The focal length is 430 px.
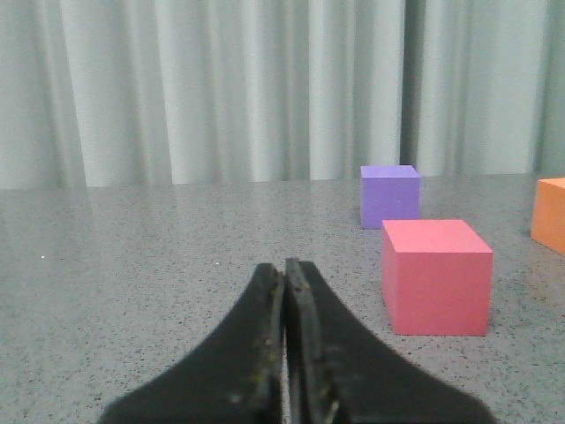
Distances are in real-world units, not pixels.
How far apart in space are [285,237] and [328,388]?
0.41 metres

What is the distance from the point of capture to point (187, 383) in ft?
0.20

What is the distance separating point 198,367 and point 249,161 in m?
0.66

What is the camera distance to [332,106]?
69.1 centimetres

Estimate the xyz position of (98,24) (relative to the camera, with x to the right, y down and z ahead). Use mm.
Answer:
(-280, -254, 662)

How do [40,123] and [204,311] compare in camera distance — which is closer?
[204,311]

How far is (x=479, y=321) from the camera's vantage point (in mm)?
286

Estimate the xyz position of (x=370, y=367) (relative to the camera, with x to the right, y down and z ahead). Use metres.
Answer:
(0.014, 0.027, 0.068)

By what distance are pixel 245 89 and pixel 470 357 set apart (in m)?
0.52

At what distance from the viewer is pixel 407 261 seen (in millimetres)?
278

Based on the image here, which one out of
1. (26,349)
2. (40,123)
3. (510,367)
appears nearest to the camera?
(510,367)

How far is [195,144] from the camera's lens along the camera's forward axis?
0.71 m

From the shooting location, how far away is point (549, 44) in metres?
0.67

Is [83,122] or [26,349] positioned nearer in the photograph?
[26,349]

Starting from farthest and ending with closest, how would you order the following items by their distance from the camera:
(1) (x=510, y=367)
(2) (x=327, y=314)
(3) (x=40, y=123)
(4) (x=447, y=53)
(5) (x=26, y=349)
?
(3) (x=40, y=123) → (4) (x=447, y=53) → (5) (x=26, y=349) → (1) (x=510, y=367) → (2) (x=327, y=314)

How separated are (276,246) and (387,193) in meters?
0.13

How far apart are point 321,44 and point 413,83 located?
16.2 cm

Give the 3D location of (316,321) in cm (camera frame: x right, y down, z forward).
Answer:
(0.6, 2.5, 8.4)

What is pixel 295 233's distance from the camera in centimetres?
48.1

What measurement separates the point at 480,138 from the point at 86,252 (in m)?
0.61

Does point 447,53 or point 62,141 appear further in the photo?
point 62,141

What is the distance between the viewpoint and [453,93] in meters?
0.69

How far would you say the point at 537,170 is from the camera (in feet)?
2.42
